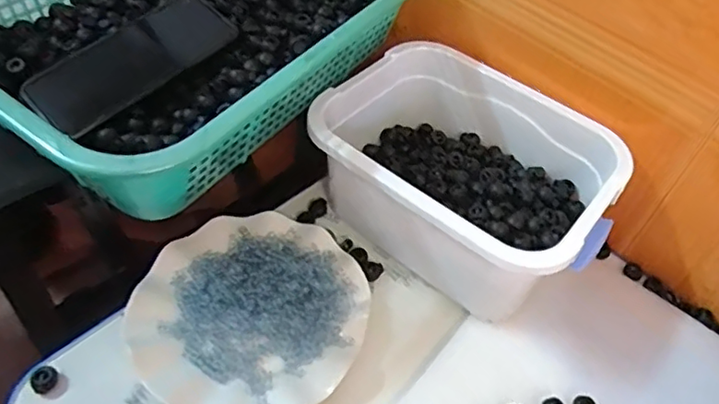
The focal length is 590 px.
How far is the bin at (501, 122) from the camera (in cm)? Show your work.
Edge pixels: (330, 87), (585, 266)
Actual size ≈ 28.7 cm
Size in the image = √((585 − 330)² + (266 − 87)²) = 312 px
Depth = focal length × actual size / size in the image = 590 × 28.7 / 312 = 54.3 cm
